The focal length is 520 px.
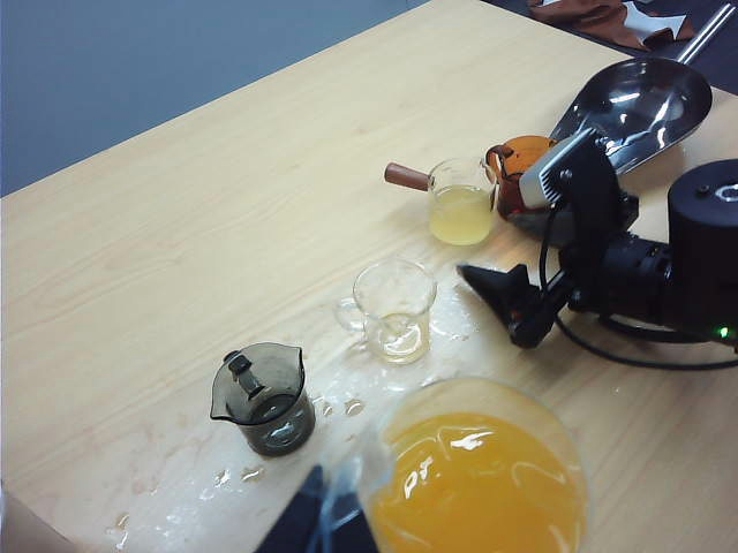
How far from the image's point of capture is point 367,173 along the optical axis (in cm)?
56.4

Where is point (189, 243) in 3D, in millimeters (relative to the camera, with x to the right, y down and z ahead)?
(-185, -34, 514)

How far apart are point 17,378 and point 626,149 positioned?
0.593m

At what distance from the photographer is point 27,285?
49.4cm

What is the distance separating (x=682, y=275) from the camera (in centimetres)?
30.3

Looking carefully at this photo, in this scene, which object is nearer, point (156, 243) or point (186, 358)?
point (186, 358)

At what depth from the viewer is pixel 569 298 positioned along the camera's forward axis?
0.382 metres

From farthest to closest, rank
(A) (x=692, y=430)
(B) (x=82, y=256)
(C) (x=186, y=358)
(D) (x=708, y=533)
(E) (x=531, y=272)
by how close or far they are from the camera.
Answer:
(B) (x=82, y=256), (E) (x=531, y=272), (C) (x=186, y=358), (A) (x=692, y=430), (D) (x=708, y=533)

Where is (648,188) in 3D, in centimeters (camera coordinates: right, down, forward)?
(26.3, -8.8, 51.4)

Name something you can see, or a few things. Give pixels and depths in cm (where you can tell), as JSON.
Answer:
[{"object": "goblet", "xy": [473, 472]}, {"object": "measuring cup", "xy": [461, 201], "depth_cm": 45.8}]

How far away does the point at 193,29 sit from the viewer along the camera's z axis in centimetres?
61.8

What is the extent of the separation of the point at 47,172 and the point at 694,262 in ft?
2.114

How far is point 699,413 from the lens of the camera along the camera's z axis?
1.192 ft

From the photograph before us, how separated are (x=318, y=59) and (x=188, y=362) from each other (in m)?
0.493

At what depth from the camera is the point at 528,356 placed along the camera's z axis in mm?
402

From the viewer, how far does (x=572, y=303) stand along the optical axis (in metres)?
0.384

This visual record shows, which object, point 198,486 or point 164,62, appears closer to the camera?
point 198,486

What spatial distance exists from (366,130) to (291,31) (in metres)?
0.206
